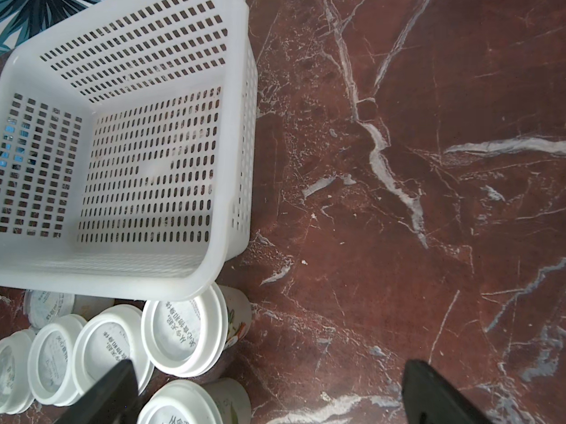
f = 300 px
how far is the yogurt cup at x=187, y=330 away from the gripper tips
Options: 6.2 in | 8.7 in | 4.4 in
6.2 in
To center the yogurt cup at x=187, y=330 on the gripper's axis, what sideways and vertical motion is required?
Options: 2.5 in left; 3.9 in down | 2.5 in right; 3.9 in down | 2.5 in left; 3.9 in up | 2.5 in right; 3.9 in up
2.5 in left; 3.9 in down
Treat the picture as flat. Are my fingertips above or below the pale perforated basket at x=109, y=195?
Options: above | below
below
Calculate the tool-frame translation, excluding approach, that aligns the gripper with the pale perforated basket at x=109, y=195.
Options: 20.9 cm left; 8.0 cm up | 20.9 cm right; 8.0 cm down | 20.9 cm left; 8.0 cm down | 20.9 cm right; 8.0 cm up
20.9 cm left; 8.0 cm down
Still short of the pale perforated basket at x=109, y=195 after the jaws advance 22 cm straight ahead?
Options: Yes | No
Yes
